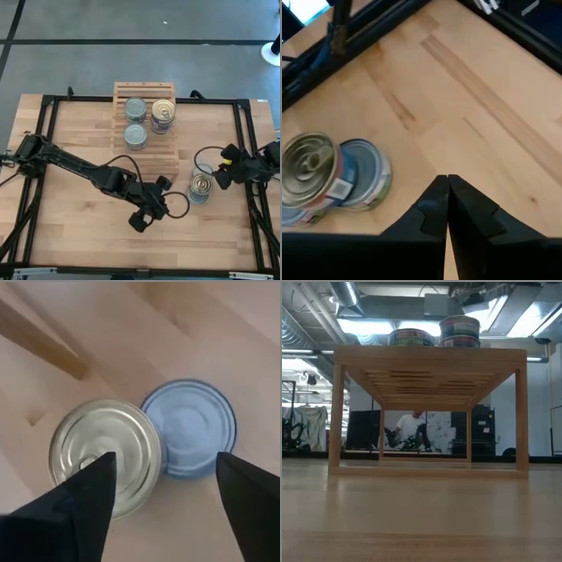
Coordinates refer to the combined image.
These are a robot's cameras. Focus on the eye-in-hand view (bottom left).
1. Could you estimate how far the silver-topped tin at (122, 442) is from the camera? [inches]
Estimated at 7.0 inches.
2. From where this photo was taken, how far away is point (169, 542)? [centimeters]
Close to 23.0 centimeters.
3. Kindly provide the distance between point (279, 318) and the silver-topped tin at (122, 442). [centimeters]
Roughly 19.0 centimeters.
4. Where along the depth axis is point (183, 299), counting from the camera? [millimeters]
That's 261 millimeters.
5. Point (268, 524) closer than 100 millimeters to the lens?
yes
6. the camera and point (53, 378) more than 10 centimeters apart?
yes
